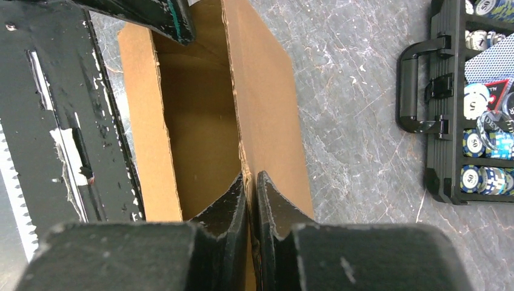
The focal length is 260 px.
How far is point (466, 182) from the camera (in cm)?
36.7
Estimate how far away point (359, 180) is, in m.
0.389
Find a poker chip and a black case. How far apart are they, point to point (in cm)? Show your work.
Poker chip: at (471, 180), depth ≈ 36.9 cm
Black case: at (445, 48), depth ≈ 37.1 cm
Gap across the image ≈ 19.1 cm
Depth gap = 37.1 - 36.9 = 0.2 cm
Distance = sqrt(gap across the image^2 + depth gap^2) = sqrt(19.1^2 + 0.2^2) = 19.1 cm
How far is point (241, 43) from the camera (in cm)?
15.5
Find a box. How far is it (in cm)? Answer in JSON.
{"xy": [243, 120], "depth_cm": 13.9}
